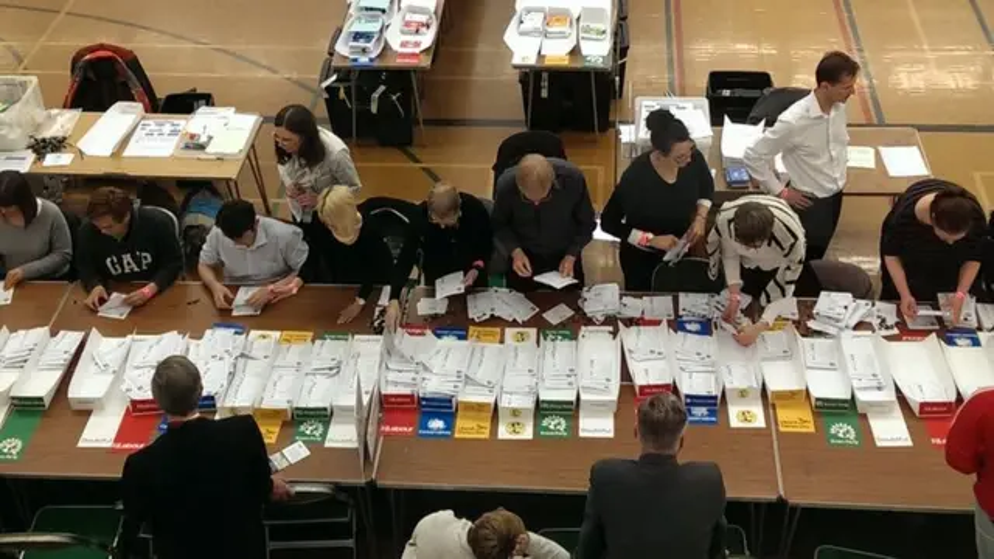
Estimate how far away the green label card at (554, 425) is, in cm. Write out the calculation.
Opposite edges: (536, 424), (572, 424)
True span ~ 15.4 cm
Span in the image = 572 - 536 = 36 px
Focal length ~ 1050 px
Depth = focal length * true span / span in the image = 1050 * 15.4 / 36 = 449.2 cm
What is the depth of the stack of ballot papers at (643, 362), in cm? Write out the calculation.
Opposite edges: (634, 325), (642, 399)
True span ~ 33.8 cm
Span in the image = sqrt((642 - 634)**2 + (399 - 325)**2) = 74 px
Depth = focal length * true span / span in the image = 1050 * 33.8 / 74 = 479.6 cm
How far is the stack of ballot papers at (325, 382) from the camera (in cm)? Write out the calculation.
Opposite edges: (335, 334), (307, 420)
True span ~ 40.1 cm
Span in the image = sqrt((335 - 307)**2 + (420 - 334)**2) = 90 px
Depth = focal length * true span / span in the image = 1050 * 40.1 / 90 = 467.8 cm
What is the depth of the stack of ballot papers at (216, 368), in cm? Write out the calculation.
Opposite edges: (233, 327), (200, 409)
True span ~ 40.7 cm
Span in the image = sqrt((233 - 200)**2 + (409 - 327)**2) = 88 px
Depth = focal length * true span / span in the image = 1050 * 40.7 / 88 = 485.6 cm
